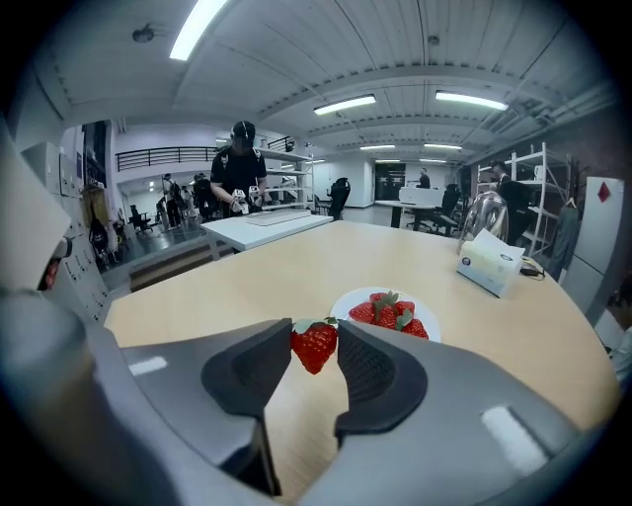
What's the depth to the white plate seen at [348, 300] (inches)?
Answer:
about 8.8 in
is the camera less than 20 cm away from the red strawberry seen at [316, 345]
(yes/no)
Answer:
yes
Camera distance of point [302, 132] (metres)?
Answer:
about 3.855 m
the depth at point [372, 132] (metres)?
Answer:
about 3.754 m
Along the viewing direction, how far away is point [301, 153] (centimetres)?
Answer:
about 412.3 cm
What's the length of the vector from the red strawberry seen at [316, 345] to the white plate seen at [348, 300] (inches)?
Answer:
about 5.6 in
